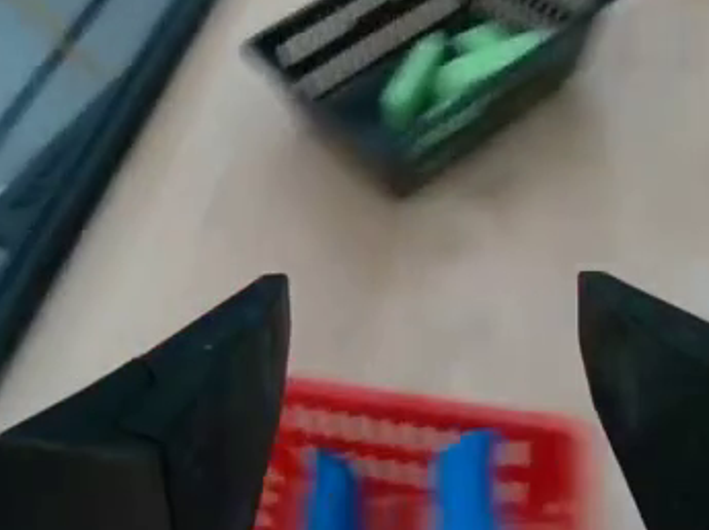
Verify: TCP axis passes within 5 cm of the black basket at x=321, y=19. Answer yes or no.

yes

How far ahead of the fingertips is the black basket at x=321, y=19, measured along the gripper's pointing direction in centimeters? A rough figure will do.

Along the tool axis, the black basket at x=321, y=19 sits beyond the tool tip by 25 cm.

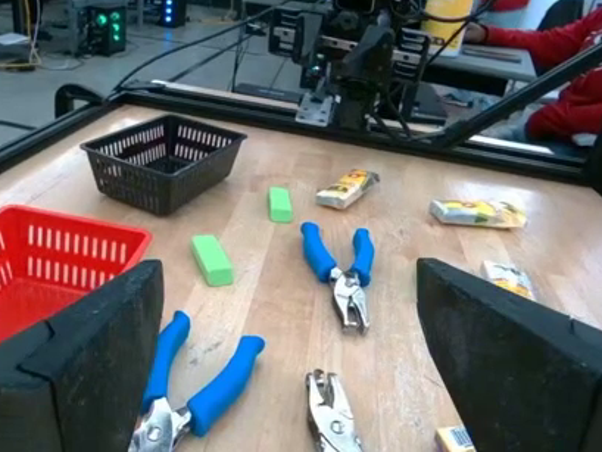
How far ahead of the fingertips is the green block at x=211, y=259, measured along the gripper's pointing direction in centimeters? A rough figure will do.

Along the tool axis, the green block at x=211, y=259 sits beyond the tool tip by 26 cm.

